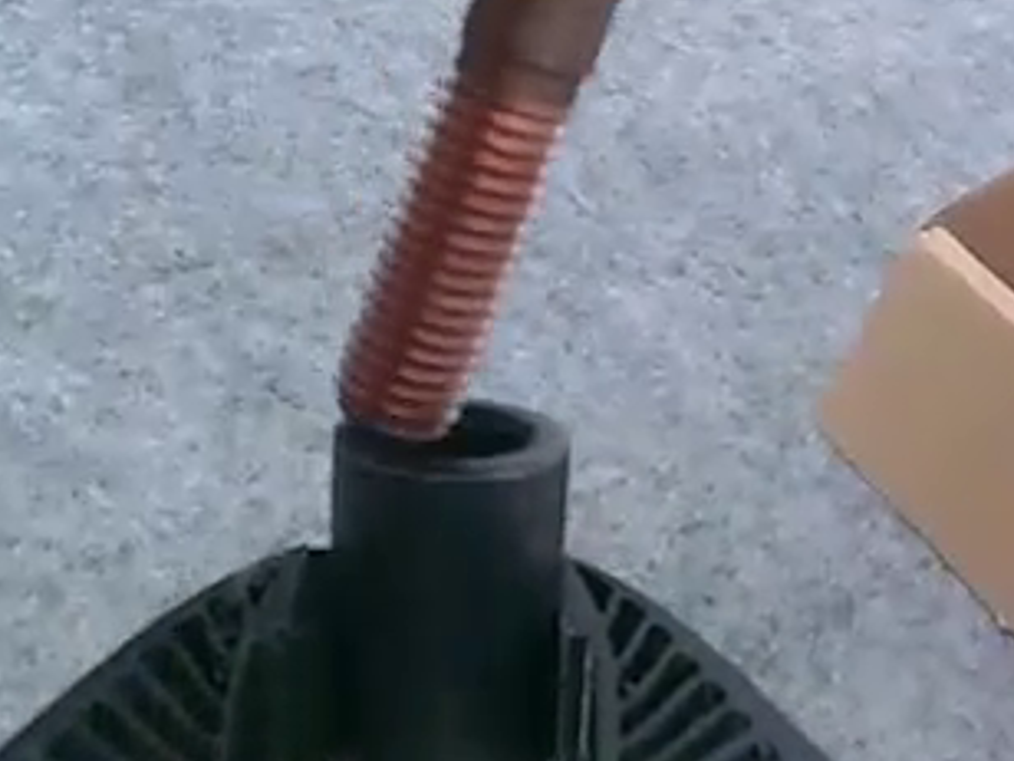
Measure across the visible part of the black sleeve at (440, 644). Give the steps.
Physical size ≈ 2.0 cm
Edge pixels: (327, 640), (557, 649)
Apparent size = sqrt((557 - 327)^2 + (649 - 640)^2) = 230 px
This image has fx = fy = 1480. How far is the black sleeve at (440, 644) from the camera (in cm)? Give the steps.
Distance = focal length * physical size / apparent size = 1480 * 2.0 / 230 = 12.9 cm
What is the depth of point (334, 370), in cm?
34.5
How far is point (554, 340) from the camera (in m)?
0.366
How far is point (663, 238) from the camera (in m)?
0.401
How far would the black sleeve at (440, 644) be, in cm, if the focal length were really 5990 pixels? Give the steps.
Distance = focal length * physical size / apparent size = 5990 * 2.0 / 230 = 52.1 cm
